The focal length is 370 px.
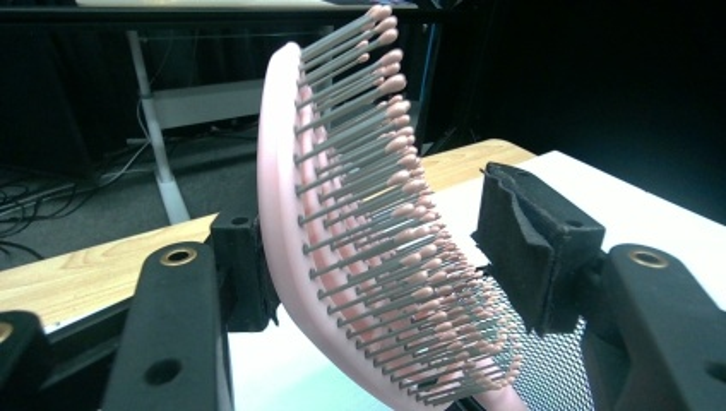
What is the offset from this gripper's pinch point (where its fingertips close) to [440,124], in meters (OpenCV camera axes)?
(0.300, -0.328, 1.370)

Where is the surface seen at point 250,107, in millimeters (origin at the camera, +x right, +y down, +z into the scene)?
(-495, -436, 1637)

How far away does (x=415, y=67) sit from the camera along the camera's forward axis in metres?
2.33

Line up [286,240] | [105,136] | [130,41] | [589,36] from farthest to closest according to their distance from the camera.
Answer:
[105,136] → [130,41] → [589,36] → [286,240]

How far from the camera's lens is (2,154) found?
4.294 ft

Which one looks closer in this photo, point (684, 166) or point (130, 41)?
point (684, 166)

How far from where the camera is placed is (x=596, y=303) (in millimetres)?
77

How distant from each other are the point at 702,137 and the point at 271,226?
3.744 ft

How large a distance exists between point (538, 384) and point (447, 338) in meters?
0.14

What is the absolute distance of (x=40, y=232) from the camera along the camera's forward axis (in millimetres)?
1296

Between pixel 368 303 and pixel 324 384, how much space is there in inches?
6.87

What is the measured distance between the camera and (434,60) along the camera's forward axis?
1.33m

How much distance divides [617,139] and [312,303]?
1.21 m

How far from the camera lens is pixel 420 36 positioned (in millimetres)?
2220

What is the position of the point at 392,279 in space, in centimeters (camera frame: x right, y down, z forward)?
(0.7, 1.6, 8.1)

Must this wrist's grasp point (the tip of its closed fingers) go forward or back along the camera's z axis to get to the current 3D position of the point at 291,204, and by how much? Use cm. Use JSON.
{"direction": "back", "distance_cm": 4.0}

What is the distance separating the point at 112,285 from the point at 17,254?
4.297ft

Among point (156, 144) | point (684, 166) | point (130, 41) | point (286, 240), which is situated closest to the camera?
point (286, 240)

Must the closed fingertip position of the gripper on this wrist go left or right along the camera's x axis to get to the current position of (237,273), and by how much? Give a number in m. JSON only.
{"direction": "left", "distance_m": 0.038}

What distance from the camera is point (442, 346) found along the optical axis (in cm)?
9.2

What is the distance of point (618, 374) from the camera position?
0.07 m

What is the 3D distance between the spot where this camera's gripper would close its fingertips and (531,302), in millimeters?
44

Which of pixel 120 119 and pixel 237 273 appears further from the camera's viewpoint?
pixel 120 119

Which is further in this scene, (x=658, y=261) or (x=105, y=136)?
(x=105, y=136)

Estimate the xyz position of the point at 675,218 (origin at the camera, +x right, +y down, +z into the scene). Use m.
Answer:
(0.357, 0.014, 0.421)

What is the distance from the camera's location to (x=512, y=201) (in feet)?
0.31

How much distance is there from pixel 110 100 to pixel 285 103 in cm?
181.1
